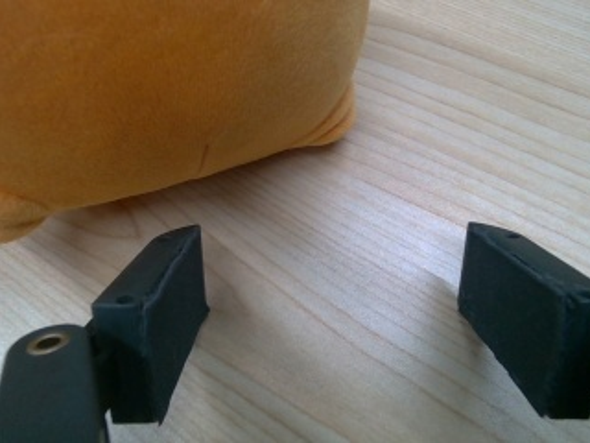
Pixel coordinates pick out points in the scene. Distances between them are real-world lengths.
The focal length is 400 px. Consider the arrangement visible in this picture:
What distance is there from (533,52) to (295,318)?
140 millimetres

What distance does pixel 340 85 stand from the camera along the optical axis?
10.7 centimetres

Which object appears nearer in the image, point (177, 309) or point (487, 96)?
point (177, 309)

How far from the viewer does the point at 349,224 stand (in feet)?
0.40

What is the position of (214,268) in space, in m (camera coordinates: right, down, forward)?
(-0.023, 0.013, 0.115)

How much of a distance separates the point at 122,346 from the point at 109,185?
0.04 metres

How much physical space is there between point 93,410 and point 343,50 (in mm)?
87

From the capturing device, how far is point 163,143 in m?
0.09

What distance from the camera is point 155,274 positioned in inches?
2.82

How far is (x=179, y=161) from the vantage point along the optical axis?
0.10 meters

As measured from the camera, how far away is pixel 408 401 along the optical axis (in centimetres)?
9.7

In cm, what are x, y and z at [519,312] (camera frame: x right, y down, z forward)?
(4.0, 1.6, 7.1)

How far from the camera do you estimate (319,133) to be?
12.2 centimetres

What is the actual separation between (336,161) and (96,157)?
0.242 feet

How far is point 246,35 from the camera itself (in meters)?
0.08

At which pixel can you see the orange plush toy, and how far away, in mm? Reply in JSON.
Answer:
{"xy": [120, 102], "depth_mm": 77}

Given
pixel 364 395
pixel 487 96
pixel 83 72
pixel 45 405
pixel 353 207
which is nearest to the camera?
pixel 45 405

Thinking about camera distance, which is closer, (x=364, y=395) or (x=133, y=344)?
(x=133, y=344)
